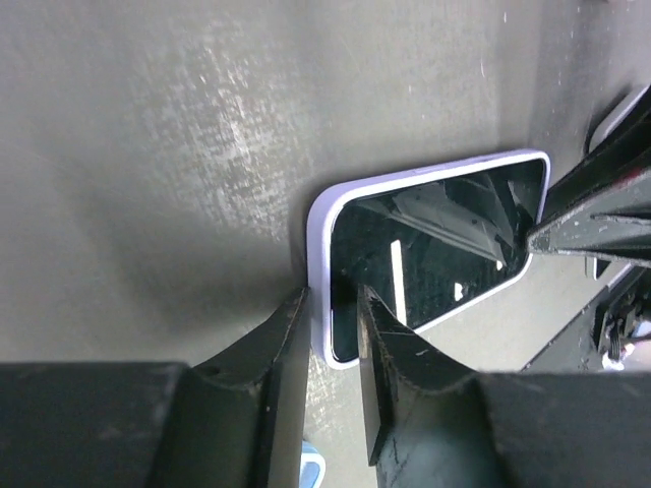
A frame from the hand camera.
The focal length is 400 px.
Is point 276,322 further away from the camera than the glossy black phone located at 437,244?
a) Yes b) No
b) No
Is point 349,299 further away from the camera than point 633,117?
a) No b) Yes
a) No
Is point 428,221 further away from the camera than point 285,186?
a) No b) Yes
b) Yes
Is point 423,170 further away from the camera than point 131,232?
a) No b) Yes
b) Yes
